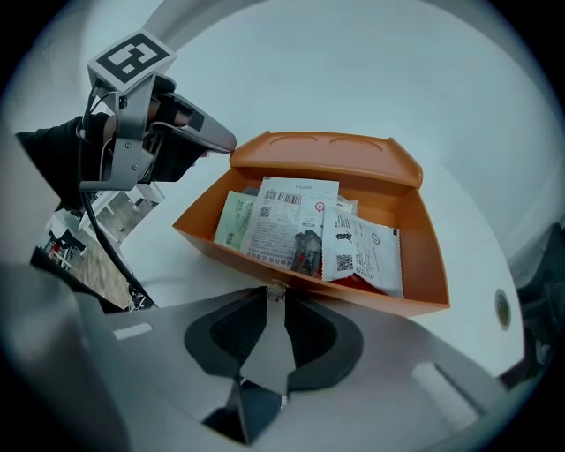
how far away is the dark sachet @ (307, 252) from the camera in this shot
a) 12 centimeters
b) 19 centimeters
a) 12 centimeters
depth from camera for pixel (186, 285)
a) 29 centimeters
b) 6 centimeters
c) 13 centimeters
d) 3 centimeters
c) 13 centimeters
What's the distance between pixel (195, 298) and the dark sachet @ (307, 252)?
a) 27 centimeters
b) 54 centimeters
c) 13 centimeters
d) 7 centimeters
c) 13 centimeters
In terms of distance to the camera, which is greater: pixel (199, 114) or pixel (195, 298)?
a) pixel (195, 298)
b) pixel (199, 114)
a) pixel (195, 298)
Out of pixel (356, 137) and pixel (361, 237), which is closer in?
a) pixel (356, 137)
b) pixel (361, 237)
b) pixel (361, 237)
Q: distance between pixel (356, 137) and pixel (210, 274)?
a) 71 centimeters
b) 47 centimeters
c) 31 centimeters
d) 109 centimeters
c) 31 centimeters
